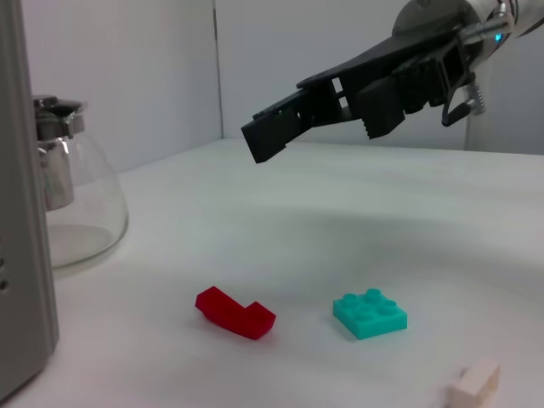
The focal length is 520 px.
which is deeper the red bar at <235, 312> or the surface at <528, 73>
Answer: surface at <528, 73>
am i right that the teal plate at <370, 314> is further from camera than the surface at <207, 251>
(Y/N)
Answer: N.
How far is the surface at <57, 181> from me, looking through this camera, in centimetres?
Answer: 39.1
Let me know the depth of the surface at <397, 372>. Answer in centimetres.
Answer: 26.0
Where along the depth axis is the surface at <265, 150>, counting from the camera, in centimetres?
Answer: 23.8
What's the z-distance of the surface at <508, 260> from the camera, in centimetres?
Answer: 38.4
